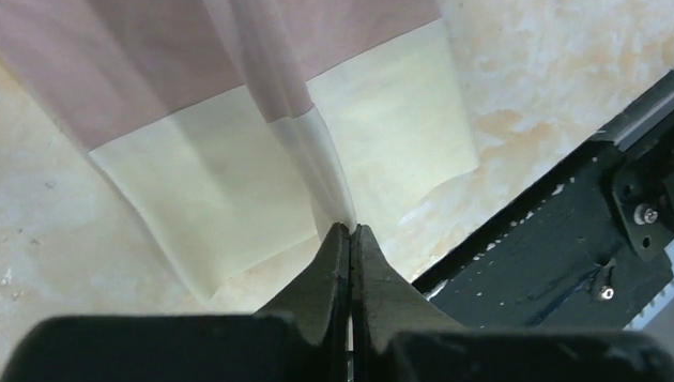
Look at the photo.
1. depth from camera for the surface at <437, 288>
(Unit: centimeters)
around 24.5 cm
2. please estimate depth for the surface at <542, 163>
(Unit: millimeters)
around 256 mm
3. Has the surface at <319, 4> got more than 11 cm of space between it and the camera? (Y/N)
Y
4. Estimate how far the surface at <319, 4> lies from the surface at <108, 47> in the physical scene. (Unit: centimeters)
around 8.5 cm
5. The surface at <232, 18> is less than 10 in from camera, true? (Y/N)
Y
